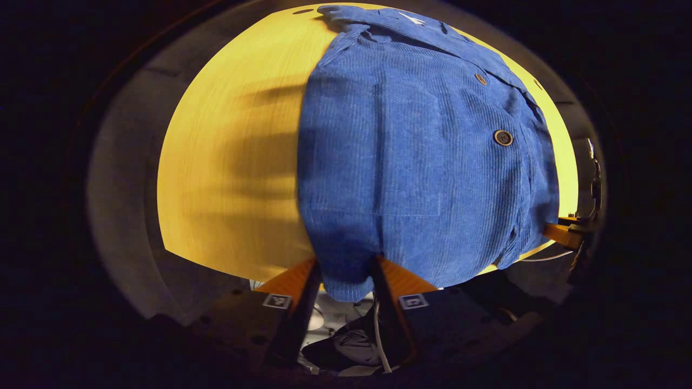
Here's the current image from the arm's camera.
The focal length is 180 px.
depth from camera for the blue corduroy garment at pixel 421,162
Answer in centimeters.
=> 12.5
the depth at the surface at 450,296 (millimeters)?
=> 65
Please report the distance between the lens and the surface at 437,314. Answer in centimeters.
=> 5.4
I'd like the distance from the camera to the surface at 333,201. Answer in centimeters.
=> 12.9
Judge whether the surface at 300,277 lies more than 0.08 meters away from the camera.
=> yes
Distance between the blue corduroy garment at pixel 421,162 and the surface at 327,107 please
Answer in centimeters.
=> 9.2
